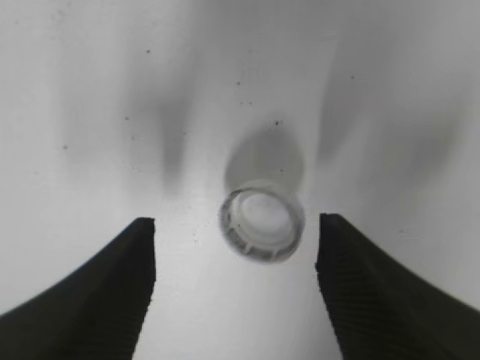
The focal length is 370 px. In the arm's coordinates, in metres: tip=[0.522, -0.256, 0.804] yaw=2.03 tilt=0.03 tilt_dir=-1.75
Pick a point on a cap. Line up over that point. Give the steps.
Cap: pixel (262, 222)
Spot straight below the gripper: (238, 209)
Error right in the picture: about 0.009 m
Error up in the picture: about -0.006 m
Picture right, in the arm's axes = (cos(yaw), sin(yaw)) = (cos(2.03), sin(2.03)) = (-0.443, 0.896)
Picture up, in the arm's axes = (-sin(yaw), cos(yaw)) = (-0.896, -0.443)
Move = error right * picture right + error up * picture up = 0.009 * (-0.443, 0.896) + (-0.006) * (-0.896, -0.443) = (0.001, 0.011) m
Target = tip + move = (0.522, -0.256) + (0.001, 0.011) = (0.523, -0.245) m
Distance to move = sqrt(0.001^2 + 0.011^2) = 0.011 m
Already lined up (within 0.02 m)? 0.011 < 0.02, so yes
